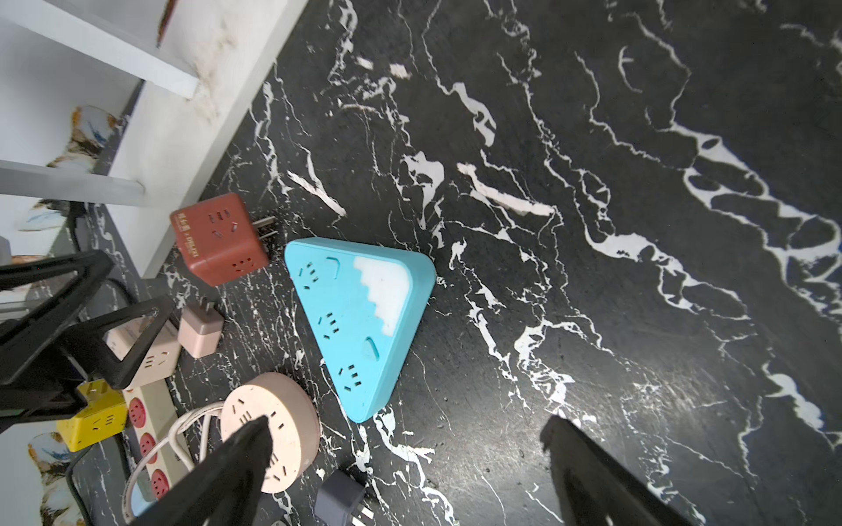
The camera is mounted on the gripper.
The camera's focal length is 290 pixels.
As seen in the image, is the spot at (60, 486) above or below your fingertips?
below

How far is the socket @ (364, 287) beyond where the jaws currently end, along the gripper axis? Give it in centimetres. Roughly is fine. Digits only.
12

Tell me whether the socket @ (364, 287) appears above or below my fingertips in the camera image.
above

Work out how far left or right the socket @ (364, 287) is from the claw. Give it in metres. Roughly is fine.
left: 0.03

